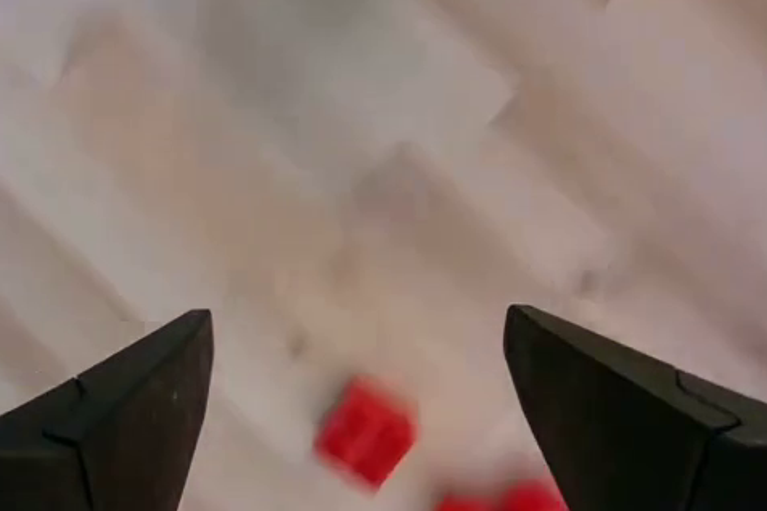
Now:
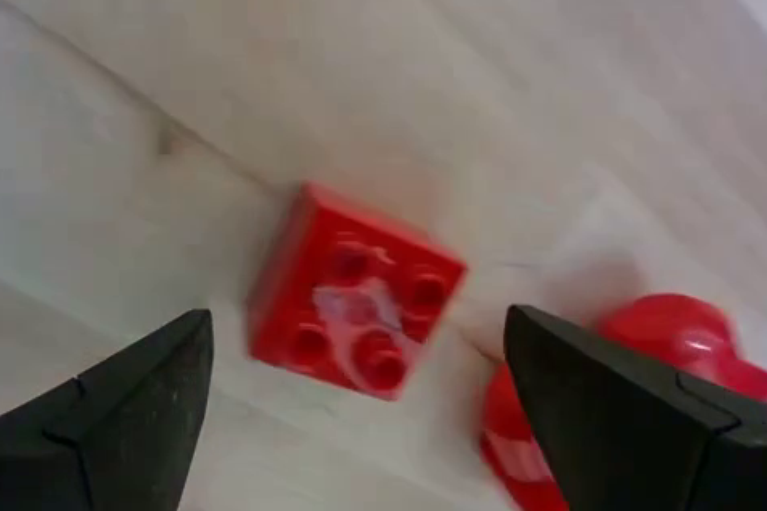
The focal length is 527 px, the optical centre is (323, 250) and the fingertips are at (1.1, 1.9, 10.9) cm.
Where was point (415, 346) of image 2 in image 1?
[390, 467]
